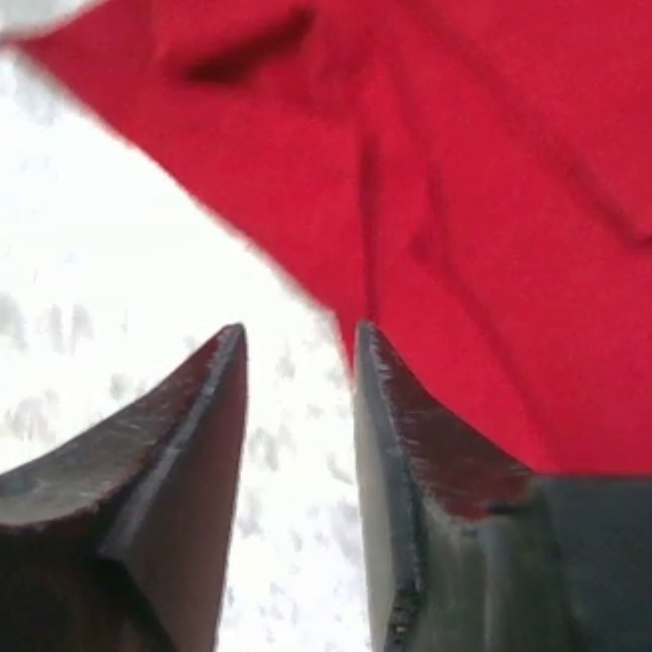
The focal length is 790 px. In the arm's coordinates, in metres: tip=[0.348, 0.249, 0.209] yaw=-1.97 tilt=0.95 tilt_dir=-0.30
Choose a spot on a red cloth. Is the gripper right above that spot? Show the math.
Red cloth: at (559, 64)
Spot straight below the gripper: (378, 322)
Error right in the picture ≈ 0.079 m
Error up in the picture ≈ 0.109 m
Picture right, in the arm's axes = (cos(yaw), sin(yaw)) = (cos(-1.97), sin(-1.97)) = (-0.389, -0.921)
Picture up, in the arm's axes = (-sin(yaw), cos(yaw)) = (0.921, -0.389)
Move = error right × picture right + error up × picture up = 0.079 × (-0.389, -0.921) + 0.109 × (0.921, -0.389) = (0.070, -0.115) m
Goal = tip + move = (0.348, 0.249) + (0.070, -0.115) = (0.418, 0.134) m
Length of the move = √(0.070² + (-0.115)²) = 0.135 m
Lined up (within 0.02 m)? 0.135 ≥ 0.02, so no
